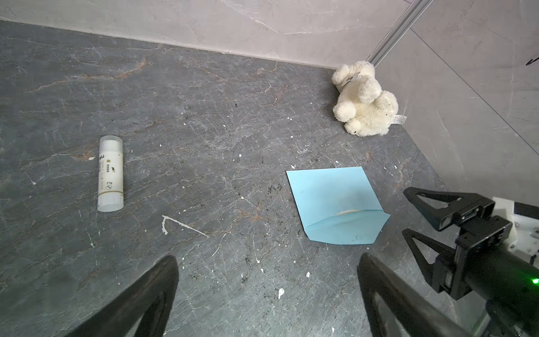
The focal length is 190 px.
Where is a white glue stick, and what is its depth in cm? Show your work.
Position in the image: (110, 175)
Opposite edges: (110, 211), (112, 135)
Span in the image = √((112 - 110)² + (211 - 135)²) = 76 px
Physical span ≈ 9.9 cm
Distance from the camera = focal length · physical span / span in the image = 190 · 9.9 / 76 = 24.8 cm
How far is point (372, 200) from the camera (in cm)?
42.8
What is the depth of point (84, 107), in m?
0.296
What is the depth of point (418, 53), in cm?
65.5
